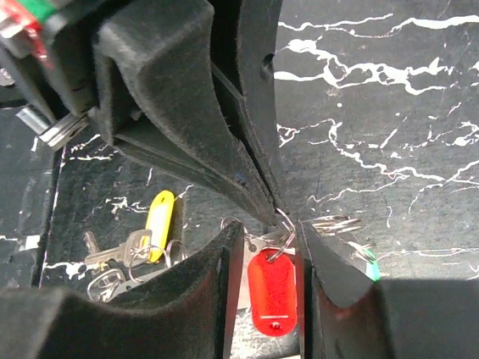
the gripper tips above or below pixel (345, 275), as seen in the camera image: above
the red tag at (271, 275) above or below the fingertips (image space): below
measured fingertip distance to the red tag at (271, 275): 34 mm
